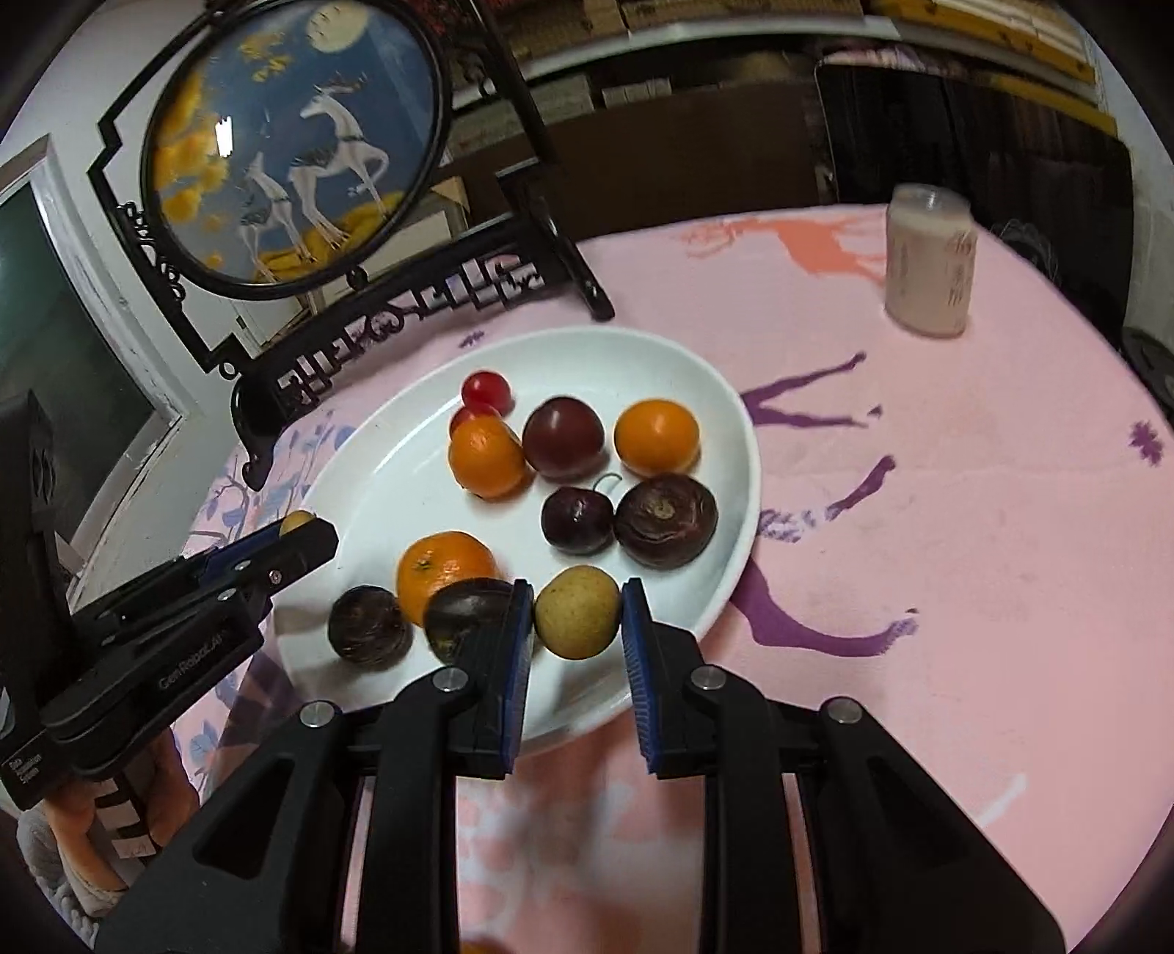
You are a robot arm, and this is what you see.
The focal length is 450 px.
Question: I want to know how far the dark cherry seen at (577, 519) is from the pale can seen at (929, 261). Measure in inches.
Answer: ~9.9 inches

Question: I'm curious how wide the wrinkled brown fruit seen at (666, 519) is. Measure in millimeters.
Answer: About 39 millimeters.

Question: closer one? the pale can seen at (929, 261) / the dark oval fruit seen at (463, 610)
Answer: Closer: the dark oval fruit

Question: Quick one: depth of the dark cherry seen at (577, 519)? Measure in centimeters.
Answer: The camera is 17.8 centimeters from the dark cherry seen at (577, 519).

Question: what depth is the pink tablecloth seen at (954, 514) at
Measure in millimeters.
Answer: It's 146 millimeters away.

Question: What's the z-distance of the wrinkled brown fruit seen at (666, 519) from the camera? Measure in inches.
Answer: It's roughly 6.6 inches from the lens.

